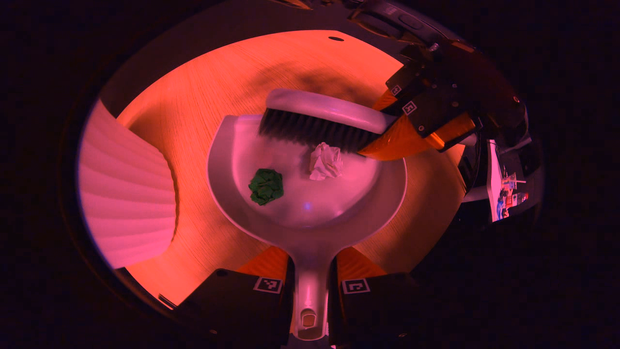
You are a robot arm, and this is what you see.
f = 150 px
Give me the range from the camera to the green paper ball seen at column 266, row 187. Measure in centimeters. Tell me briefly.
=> Roughly 14.9 cm.
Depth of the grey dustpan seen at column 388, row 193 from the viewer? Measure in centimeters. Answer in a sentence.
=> I'd say 15.1 cm.
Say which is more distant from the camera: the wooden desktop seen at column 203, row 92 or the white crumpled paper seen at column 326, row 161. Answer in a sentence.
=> My answer is the wooden desktop.
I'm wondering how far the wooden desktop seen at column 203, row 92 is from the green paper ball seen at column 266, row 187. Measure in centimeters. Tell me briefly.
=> Around 24.3 cm, point to point.
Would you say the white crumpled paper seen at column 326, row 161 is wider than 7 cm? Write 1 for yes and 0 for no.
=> 0
